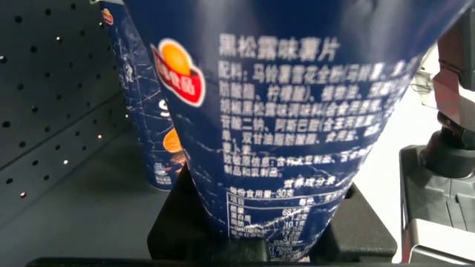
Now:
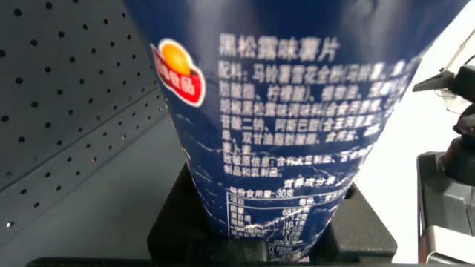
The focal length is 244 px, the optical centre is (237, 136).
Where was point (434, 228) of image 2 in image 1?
[417, 220]
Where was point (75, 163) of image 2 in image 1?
[40, 168]
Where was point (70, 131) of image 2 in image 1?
[32, 132]
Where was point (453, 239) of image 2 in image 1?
[436, 232]
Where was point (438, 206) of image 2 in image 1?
[420, 199]
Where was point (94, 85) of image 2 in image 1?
[60, 80]
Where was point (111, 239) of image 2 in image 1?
[84, 251]
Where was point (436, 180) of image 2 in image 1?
[418, 173]
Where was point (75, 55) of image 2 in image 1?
[34, 44]
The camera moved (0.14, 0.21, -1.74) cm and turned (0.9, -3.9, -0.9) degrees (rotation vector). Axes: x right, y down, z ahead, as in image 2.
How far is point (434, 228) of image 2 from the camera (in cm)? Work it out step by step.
Match in image 1: (417, 220)
Lens distortion: small
Corrected for the turn = (417, 220) rotated by (-0.9, 3.9, 0.9) degrees = (444, 232)
Shift in x = 444 - 434 = 10 px
Pixels from centre = 444 - 237 = 207 px
Depth = (focal length × move right - pixels from centre × move ahead) / shift = (244 × 0.14 - 207 × (-1.74)) / 10 = (34.16 - (-360.18)) / 10 = 394.34 / 10 = 39.4 cm
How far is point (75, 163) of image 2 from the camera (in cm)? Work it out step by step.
Match in image 1: (40, 168)
Lens distortion: small
Corrected for the turn = (40, 168) rotated by (-0.9, 3.9, 0.9) degrees = (65, 167)
Shift in x = 65 - 75 = -10 px
Pixels from centre = 65 - 237 = -172 px
Depth = (focal length × move right - pixels from centre × move ahead) / shift = (244 × 0.14 - (-172) × (-1.74)) / (-10) = (34.16 - 299.28) / (-10) = -265.12 / (-10) = 26.5 cm
